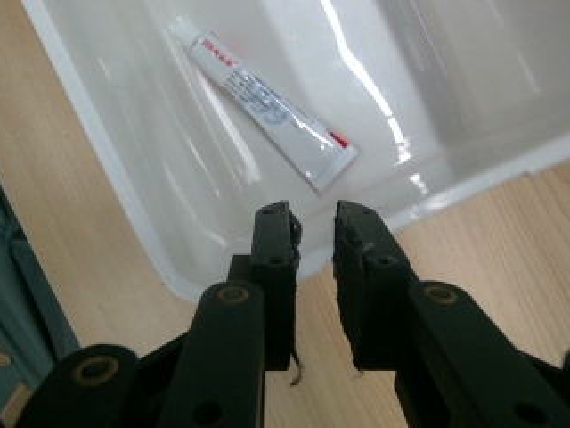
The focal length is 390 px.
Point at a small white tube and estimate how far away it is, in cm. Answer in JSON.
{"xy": [268, 102], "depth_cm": 25.0}
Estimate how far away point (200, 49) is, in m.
0.25
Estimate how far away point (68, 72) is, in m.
0.14
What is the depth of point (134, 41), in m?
0.25
